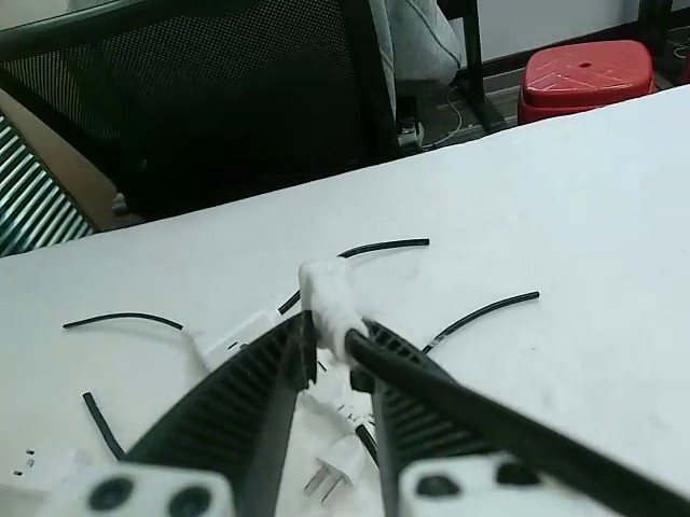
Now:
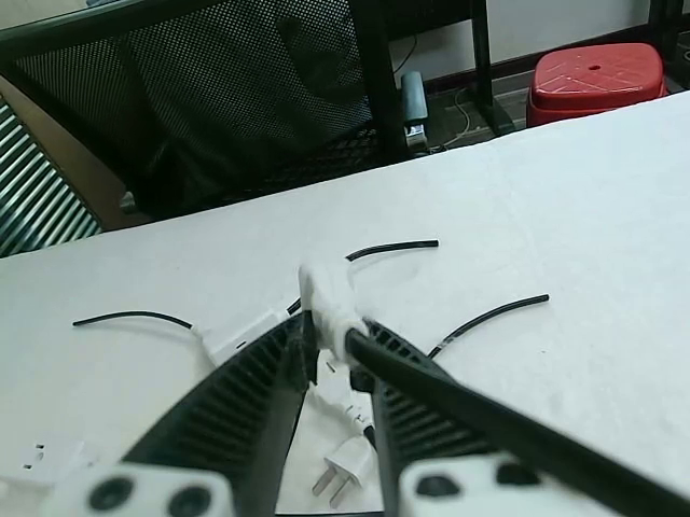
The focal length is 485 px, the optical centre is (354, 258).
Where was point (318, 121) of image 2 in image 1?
[310, 120]
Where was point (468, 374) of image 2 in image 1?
[460, 372]
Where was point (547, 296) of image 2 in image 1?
[537, 293]
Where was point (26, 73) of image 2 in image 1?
[14, 74]
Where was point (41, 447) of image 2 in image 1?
[31, 453]
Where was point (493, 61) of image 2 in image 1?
[484, 59]
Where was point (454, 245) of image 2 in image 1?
[446, 242]
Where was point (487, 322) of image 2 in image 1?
[478, 320]
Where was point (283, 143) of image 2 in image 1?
[274, 143]
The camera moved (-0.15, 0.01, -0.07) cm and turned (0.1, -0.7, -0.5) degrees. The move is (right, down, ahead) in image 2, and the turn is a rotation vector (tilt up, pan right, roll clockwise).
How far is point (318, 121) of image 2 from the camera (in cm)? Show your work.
Same point in image 1: (310, 120)
Lens distortion: small
Without the rotation = (310, 120) rotated by (-0.1, 0.7, 0.5) degrees = (317, 121)
Parallax in x = 317 - 318 = -1 px, too small to triangulate
Estimated depth ≈ 67.5 cm
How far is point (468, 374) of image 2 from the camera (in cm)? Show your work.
Same point in image 1: (460, 372)
Lens distortion: small
Without the rotation = (460, 372) rotated by (-0.1, 0.7, 0.5) degrees = (465, 374)
Parallax in x = 465 - 468 = -3 px, too small to triangulate
Estimated depth ≈ 27.2 cm
